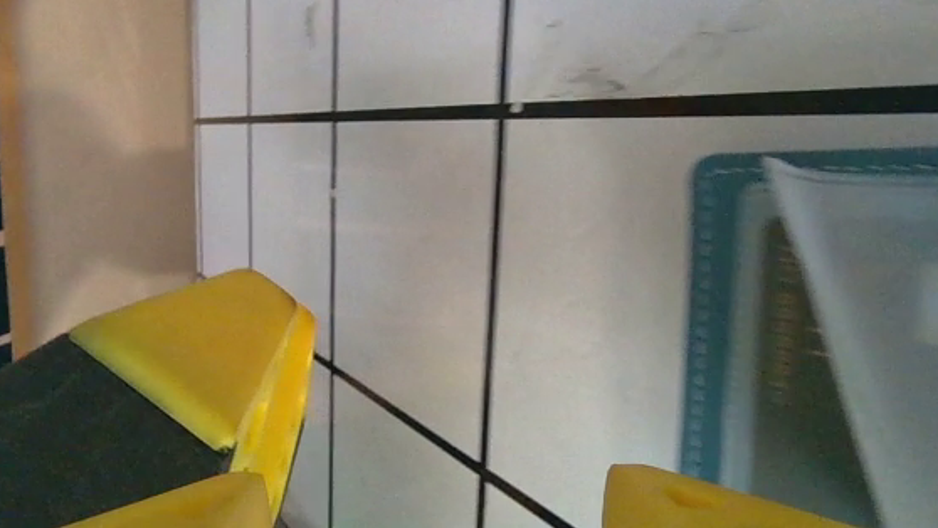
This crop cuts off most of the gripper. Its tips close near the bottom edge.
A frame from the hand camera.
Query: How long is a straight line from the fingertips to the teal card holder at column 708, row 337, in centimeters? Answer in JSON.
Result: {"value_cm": 6.5}
